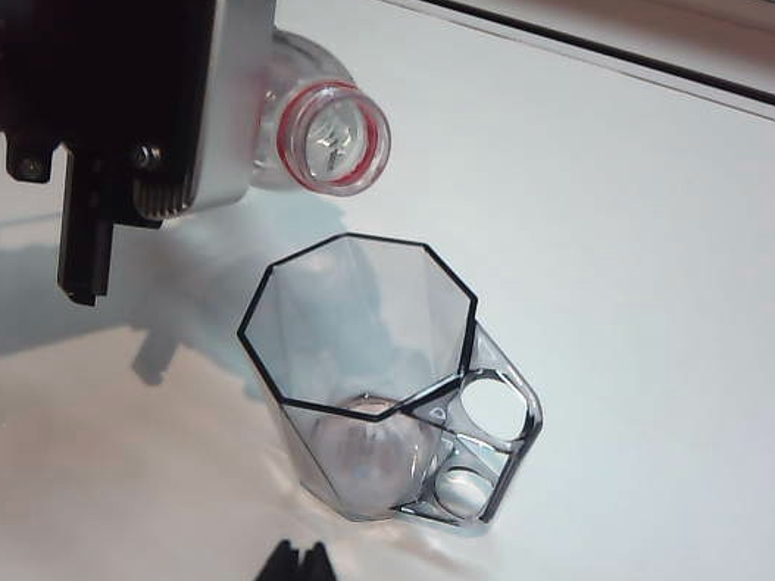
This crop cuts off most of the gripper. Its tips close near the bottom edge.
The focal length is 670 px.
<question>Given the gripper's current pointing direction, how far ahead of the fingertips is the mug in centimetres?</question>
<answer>17.3cm</answer>
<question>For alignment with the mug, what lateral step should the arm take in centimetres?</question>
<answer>0.4cm right</answer>
